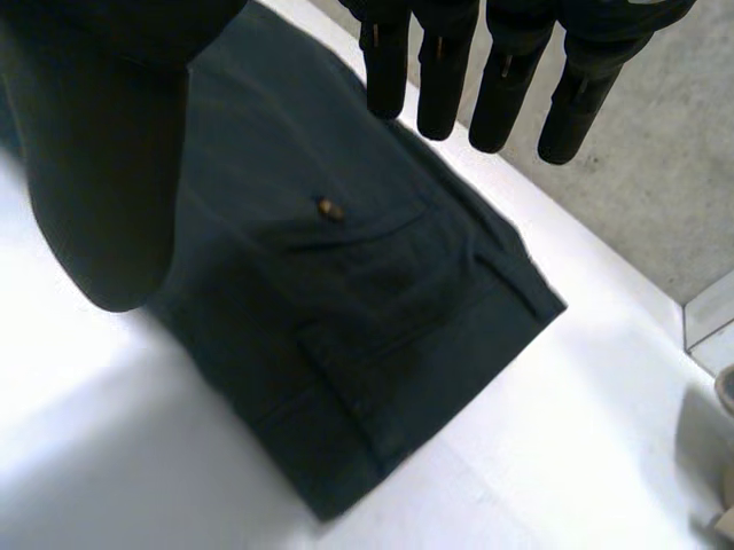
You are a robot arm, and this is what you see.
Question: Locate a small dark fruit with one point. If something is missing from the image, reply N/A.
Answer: N/A

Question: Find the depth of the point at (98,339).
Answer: 15.8 centimetres

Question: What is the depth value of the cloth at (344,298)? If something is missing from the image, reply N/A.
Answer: 20.3 centimetres

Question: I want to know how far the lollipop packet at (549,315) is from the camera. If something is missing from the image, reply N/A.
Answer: N/A

